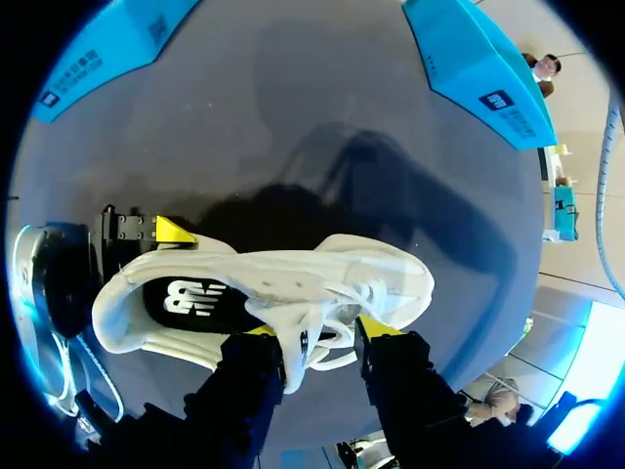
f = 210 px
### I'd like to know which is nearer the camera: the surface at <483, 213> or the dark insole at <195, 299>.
The dark insole at <195, 299>.

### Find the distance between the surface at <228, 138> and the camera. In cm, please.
16.7 centimetres.

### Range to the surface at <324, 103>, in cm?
18.9 centimetres.

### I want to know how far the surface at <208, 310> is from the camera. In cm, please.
14.4 centimetres.

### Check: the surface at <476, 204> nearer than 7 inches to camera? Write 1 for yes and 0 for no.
0

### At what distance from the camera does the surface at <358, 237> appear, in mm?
197 millimetres.

